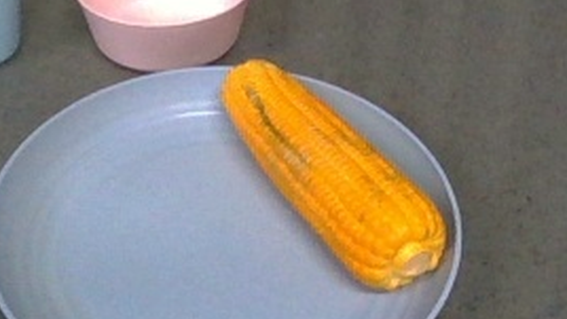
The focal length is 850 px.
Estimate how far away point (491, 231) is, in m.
0.429
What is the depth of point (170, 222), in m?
0.427
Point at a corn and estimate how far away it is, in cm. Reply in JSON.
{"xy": [381, 227], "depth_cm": 37.1}
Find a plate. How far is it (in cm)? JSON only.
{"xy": [147, 258], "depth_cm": 40.8}
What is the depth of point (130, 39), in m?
0.532
